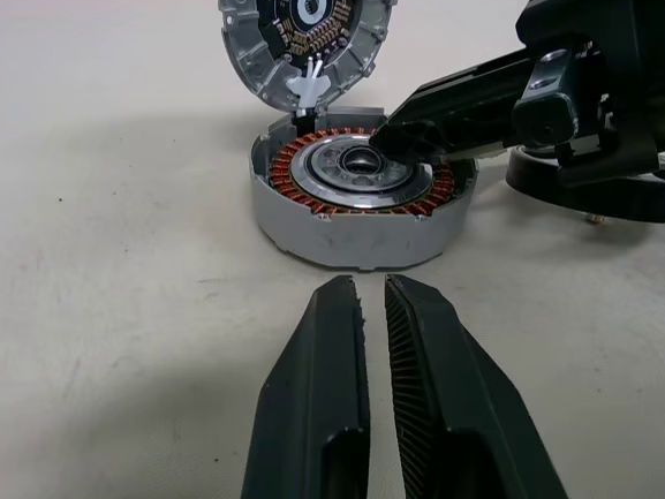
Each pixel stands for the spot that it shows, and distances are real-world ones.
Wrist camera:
What's the straight distance from the spot at <330, 334> over to the spot at <390, 284>?

About 3.1 cm, straight-line.

Quick one: depth of the spot at <126, 205>?

Estimated at 20.1 cm.

Please report the distance between the lens and the spot at <390, 284>.

The spot at <390, 284> sits about 9.8 cm away.

What depth does the camera see the spot at <330, 334> at?

7.1 cm from the camera.

More than 7 cm between the camera and the spot at <490, 316>?

yes

What depth would a depth sensor at the camera report for the spot at <382, 176>?

Roughly 18.3 cm from the viewpoint.

the spot at <643, 30> or the spot at <474, 201> nearer to camera

The spot at <643, 30> is closest.

